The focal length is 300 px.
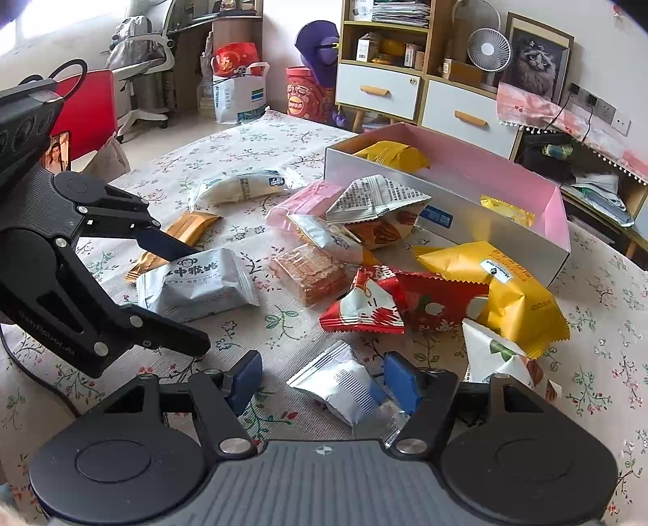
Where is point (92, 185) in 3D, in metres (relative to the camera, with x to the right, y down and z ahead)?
(-0.167, -0.072, 0.159)

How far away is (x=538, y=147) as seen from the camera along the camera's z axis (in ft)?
2.475

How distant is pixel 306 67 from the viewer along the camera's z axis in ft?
3.931

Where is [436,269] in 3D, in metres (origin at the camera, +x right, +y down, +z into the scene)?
(0.077, -0.011, 0.199)

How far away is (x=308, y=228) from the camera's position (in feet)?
0.625

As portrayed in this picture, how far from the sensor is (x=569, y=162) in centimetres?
71.3

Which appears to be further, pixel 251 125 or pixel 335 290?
pixel 251 125

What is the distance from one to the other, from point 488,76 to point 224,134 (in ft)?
3.418

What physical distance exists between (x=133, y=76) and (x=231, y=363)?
2.136 m

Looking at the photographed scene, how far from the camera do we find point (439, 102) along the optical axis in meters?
0.896

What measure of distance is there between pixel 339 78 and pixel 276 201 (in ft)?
3.602

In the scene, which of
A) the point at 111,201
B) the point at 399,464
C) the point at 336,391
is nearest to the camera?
the point at 399,464

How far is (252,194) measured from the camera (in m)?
0.294

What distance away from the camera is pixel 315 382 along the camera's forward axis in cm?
14.1

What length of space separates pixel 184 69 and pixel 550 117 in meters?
2.252

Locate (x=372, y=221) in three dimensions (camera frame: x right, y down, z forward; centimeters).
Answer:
(3.4, -4.6, 21.2)

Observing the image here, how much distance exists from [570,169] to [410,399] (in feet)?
3.723

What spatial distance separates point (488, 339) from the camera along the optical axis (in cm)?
12.2

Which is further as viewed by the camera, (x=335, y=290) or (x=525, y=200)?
(x=525, y=200)

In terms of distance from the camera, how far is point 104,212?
6.06 inches

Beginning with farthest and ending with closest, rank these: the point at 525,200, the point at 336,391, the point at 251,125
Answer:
the point at 251,125 > the point at 525,200 > the point at 336,391

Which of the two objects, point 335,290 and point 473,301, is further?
point 335,290

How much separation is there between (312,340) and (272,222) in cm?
10.9
